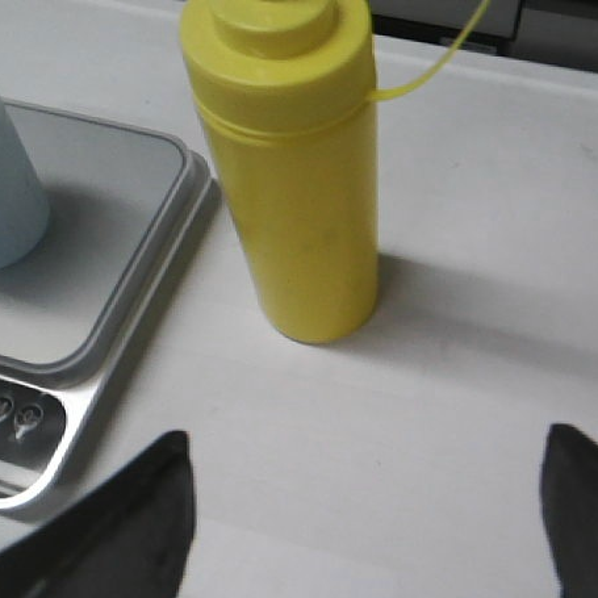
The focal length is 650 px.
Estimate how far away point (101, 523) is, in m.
0.082
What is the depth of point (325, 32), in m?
0.195
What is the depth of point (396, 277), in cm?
34.9
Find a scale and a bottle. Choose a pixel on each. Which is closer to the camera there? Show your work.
Scale: at (46, 325), depth ≈ 29.6 cm
Bottle: at (280, 69), depth ≈ 19.0 cm
Depths: 19.0 < 29.6
Closer to the camera: bottle
